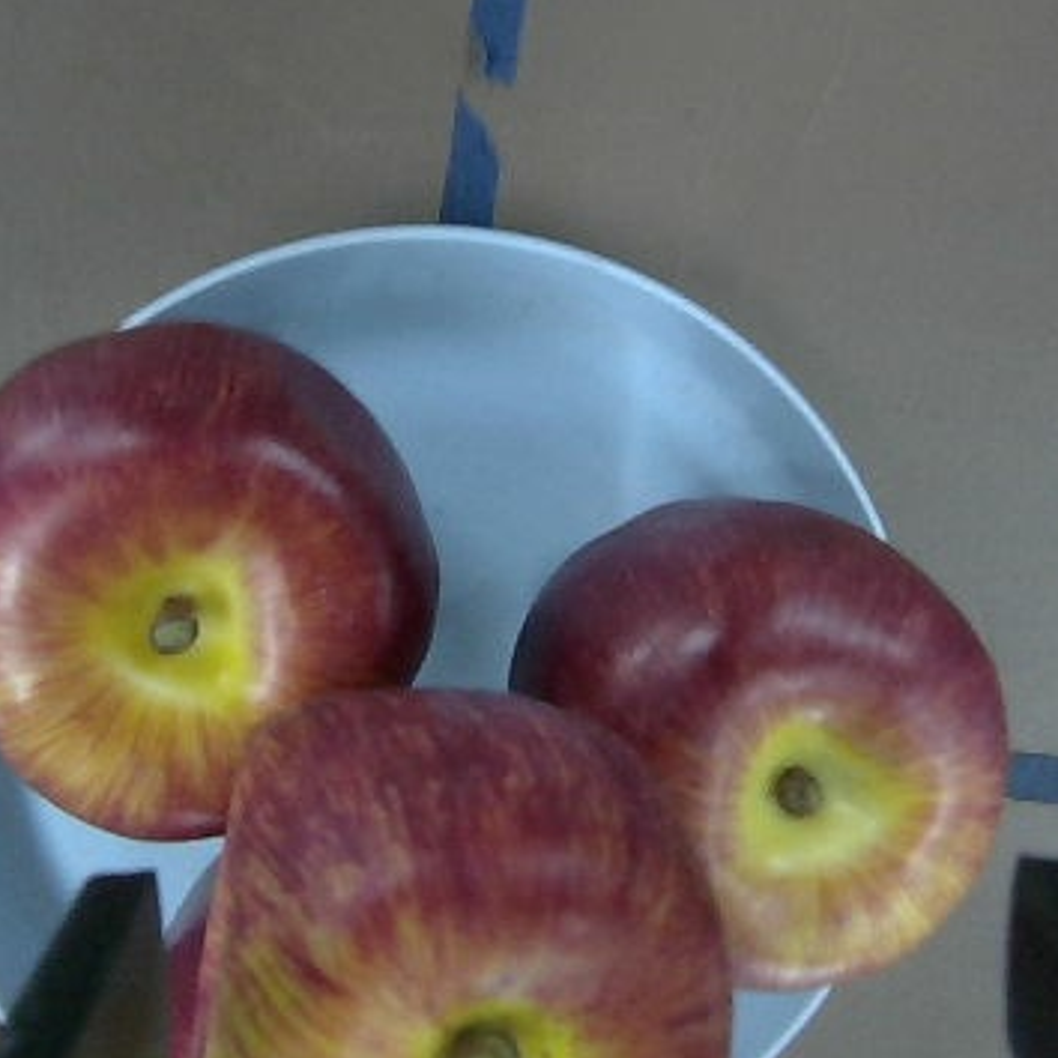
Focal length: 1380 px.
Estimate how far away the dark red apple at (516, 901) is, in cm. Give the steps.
Physical size ≈ 5.7 cm
Edges: (213, 901), (712, 901)
Size in the image = 712 − 213 = 499 px
Distance = focal length × physical size / size in the image = 1380 × 5.7 / 499 = 15.8 cm
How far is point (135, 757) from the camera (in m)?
0.192
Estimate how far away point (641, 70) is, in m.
0.256
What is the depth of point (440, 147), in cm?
25.5
